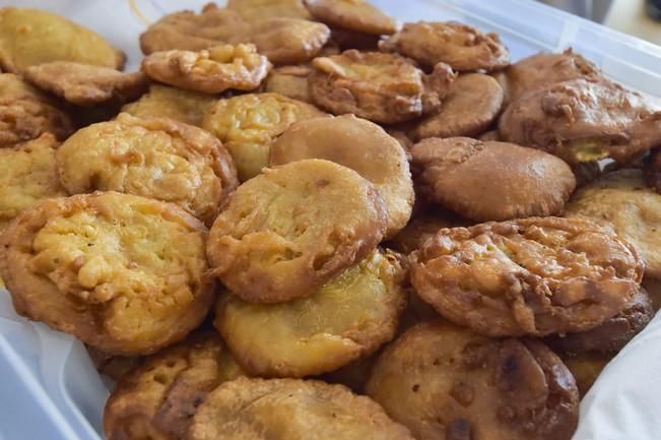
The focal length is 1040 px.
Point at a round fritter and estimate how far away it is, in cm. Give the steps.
Location: (527, 276)
Edges: (411, 276), (641, 274)
Apparent size = sqrt((641 - 411)^2 + (276 - 274)^2) = 230 px
Physical size: about 7.3 cm
Depth = focal length * physical size / apparent size = 1040 * 7.3 / 230 = 33.0 cm
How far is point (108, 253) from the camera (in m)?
0.346
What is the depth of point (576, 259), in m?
0.337
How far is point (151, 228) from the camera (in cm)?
36.1
